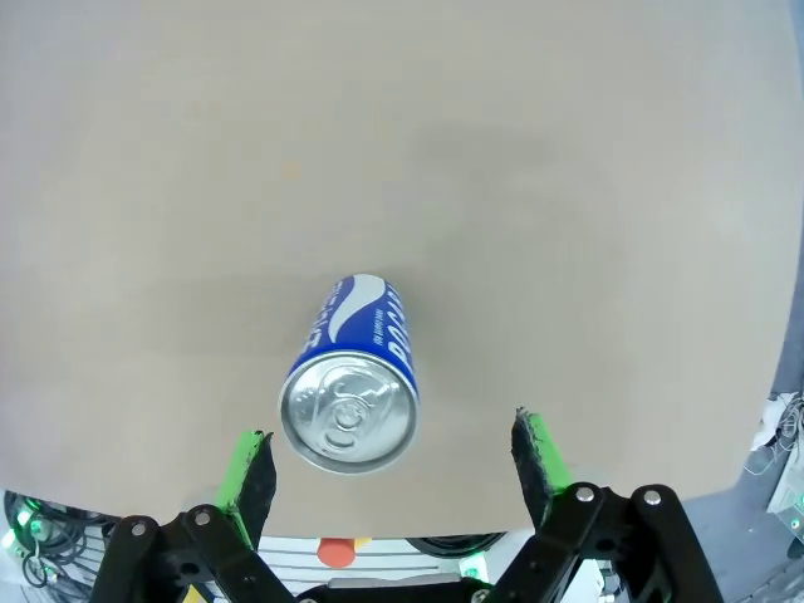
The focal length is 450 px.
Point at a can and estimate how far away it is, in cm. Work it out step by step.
Location: (349, 392)
Edge pixels: (289, 373), (413, 373)
Size in pixels = 413 - 289 = 124 px
Actual size ~ 4.5 cm
Distance from the camera = focal length * actual size / size in pixels = 450 * 4.5 / 124 = 16.3 cm
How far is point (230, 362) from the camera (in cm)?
29.6
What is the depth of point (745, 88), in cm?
25.2
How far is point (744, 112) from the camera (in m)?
0.258
